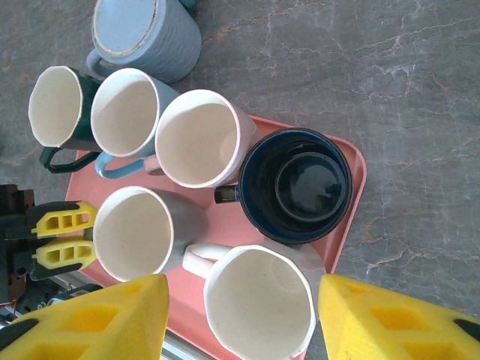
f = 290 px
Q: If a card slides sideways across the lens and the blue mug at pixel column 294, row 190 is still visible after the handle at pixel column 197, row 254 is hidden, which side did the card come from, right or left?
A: left
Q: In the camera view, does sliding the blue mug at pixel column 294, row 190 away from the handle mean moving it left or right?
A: right
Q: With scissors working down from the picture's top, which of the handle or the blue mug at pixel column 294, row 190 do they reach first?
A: the blue mug
